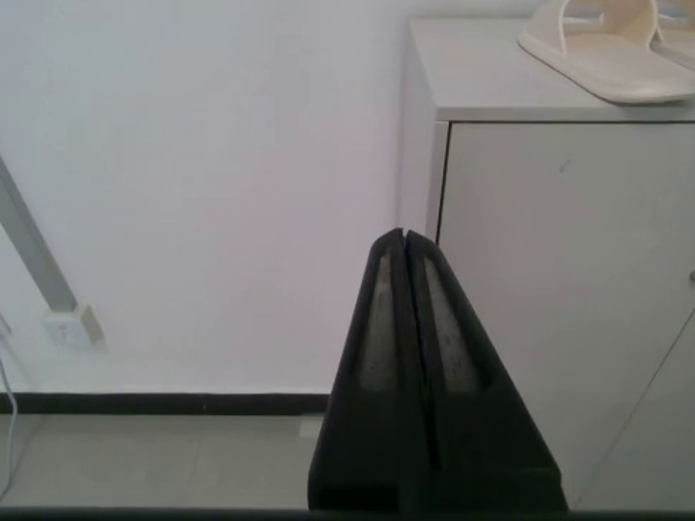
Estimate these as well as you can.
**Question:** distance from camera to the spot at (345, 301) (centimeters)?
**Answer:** About 68.2 cm

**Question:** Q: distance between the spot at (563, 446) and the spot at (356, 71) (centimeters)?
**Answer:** About 45.8 cm

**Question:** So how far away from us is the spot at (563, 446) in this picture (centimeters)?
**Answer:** About 49.7 cm

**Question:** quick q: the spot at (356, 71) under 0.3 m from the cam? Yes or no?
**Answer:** No

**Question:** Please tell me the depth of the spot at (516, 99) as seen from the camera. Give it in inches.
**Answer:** About 11.0 in

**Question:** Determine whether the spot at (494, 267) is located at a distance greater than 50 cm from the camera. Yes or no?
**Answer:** No

